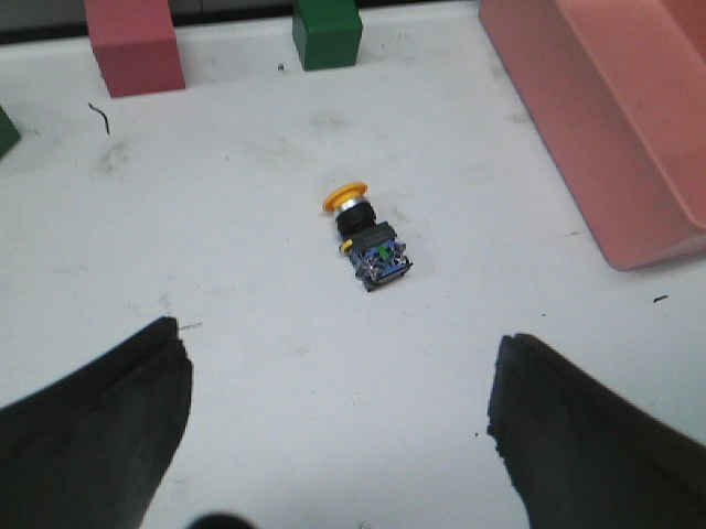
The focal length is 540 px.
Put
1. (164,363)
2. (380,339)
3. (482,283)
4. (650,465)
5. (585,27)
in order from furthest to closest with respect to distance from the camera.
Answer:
(585,27) > (482,283) > (380,339) > (164,363) > (650,465)

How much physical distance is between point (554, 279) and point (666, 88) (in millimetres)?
253

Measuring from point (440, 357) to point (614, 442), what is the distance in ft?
1.040

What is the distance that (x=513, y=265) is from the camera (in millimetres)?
426

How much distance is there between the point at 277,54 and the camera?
484 mm

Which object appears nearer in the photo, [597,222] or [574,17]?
[597,222]

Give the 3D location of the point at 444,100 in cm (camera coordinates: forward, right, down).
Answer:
(48.8, 8.1, -12.5)

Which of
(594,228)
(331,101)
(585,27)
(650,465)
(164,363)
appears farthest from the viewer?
(585,27)

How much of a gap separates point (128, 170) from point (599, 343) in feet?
1.240

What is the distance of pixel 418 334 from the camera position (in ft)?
1.280

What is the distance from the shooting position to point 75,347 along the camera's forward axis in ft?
1.155

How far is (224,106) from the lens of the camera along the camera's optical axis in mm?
452

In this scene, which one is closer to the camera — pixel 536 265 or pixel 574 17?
pixel 536 265

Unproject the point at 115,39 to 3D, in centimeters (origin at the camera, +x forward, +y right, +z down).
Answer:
(39.3, -17.2, -14.5)

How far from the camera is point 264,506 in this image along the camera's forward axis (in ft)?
1.077

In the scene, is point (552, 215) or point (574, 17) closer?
point (552, 215)

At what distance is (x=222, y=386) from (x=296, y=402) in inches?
1.94

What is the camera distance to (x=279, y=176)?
1.414 feet

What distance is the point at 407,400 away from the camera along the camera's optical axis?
0.368m

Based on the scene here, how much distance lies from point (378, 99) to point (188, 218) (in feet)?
0.645

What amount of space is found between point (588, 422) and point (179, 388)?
7.4cm

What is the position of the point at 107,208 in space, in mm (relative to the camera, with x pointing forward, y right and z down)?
(398, -180, -23)

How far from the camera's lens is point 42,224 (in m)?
0.386
